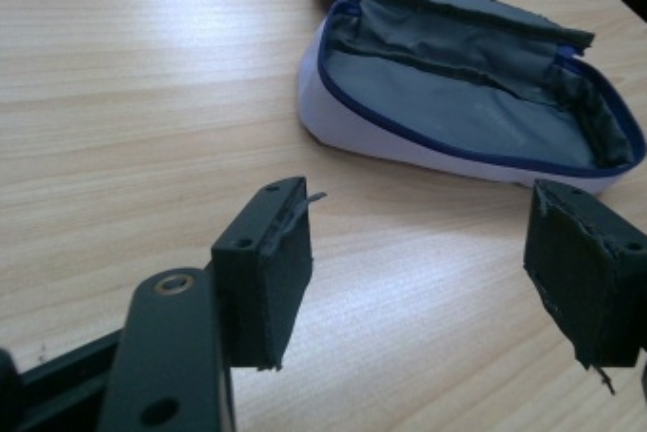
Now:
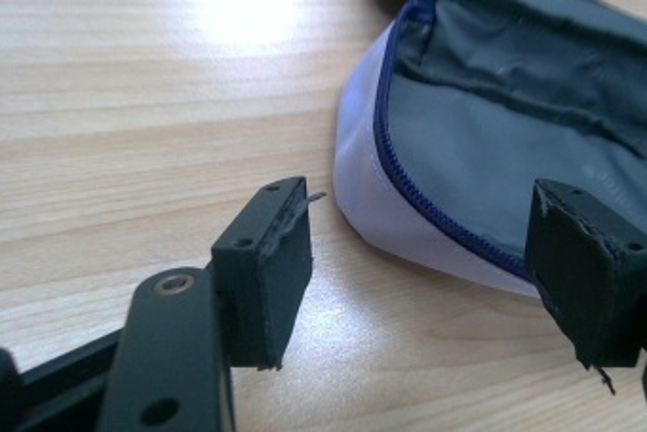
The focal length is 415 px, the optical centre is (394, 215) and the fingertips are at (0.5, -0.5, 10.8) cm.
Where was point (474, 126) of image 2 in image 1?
[396, 81]
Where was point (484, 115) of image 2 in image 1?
[401, 73]
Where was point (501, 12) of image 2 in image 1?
[405, 5]
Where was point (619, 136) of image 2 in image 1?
[500, 83]
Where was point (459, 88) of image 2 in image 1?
[382, 57]
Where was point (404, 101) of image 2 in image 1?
[344, 67]
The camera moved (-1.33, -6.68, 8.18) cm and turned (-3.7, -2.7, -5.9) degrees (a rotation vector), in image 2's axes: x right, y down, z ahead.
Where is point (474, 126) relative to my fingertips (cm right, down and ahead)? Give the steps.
Match in image 1: (396, 81)
Lens distortion: small
Without the rotation = (396, 81) rotated by (3.7, 2.7, 5.9) degrees = (431, 52)
Disparity in y = 52 - 126 = -74 px
Pixels from centre = 52 - 215 = -163 px
Depth = (focal length × move down - pixels from centre × move ahead) / disparity = (415 × (-6.68) - (-163) × 8.18) / (-74) = (-2772.2 - (-1333.34)) / (-74) = -1438.86 / (-74) = 19.4 cm
Right of the camera = (x - centre x) × depth / focal length = (474 - 394) × 19.4 / 415 = 3.7 cm
Down from the camera = (y - centre y) × depth / focal length = (126 - 215) × 19.4 / 415 = -4.2 cm
Offset = (right, down, depth) - fingertips = (3.7, -4.2, 19.4) - (0.5, -0.5, 10.8) = (3.2, -3.7, 8.6) cm
If I closed now, would that point be between the fingertips? no
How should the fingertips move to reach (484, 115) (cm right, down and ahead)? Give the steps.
Match in image 1: (401, 73)
Lens distortion: small
Without the rotation = (401, 73) rotated by (3.7, 2.7, 5.9) degrees = (437, 44)
Disparity in y = 44 - 115 = -71 px
Pixels from centre = 44 - 215 = -171 px
Depth = (focal length × move down - pixels from centre × move ahead) / disparity = (415 × (-6.68) - (-171) × 8.18) / (-71) = (-2772.2 - (-1398.78)) / (-71) = -1373.42 / (-71) = 19.3 cm
Right of the camera = (x - centre x) × depth / focal length = (484 - 394) × 19.3 / 415 = 4.2 cm
Down from the camera = (y - centre y) × depth / focal length = (115 - 215) × 19.3 / 415 = -4.7 cm
Offset = (right, down, depth) - fingertips = (4.2, -4.7, 19.3) - (0.5, -0.5, 10.8) = (3.7, -4.2, 8.5) cm
If I closed now, would that point be between the fingertips? no
